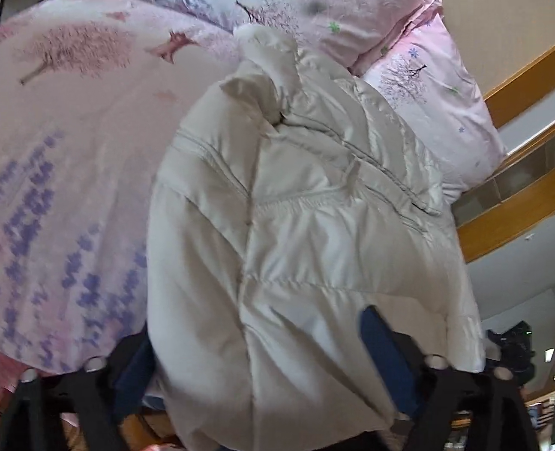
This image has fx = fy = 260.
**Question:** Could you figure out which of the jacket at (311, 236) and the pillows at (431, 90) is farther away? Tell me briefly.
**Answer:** The more distant is the pillows.

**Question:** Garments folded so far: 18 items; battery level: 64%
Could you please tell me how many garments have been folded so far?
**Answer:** 18 items

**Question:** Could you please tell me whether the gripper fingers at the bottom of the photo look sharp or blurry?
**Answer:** The gripper fingers at the bottom look blurry.

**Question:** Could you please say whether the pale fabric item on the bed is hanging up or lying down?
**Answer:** It is lying down, draped over the bed.

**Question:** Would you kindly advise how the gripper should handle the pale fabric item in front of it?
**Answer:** Grip a fold of the fabric gently and lift it slowly so that the seams are not strained.

